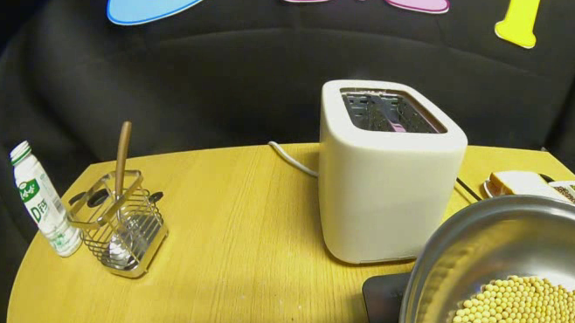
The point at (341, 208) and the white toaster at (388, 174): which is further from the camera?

The point at (341, 208).

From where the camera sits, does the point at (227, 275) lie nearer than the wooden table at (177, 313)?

No.

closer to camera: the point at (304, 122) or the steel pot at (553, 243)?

The steel pot at (553, 243).

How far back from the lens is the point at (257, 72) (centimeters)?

~58.2 centimeters.

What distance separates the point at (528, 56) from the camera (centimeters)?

~51.4 centimeters.

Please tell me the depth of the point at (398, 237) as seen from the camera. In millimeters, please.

~241 millimeters.

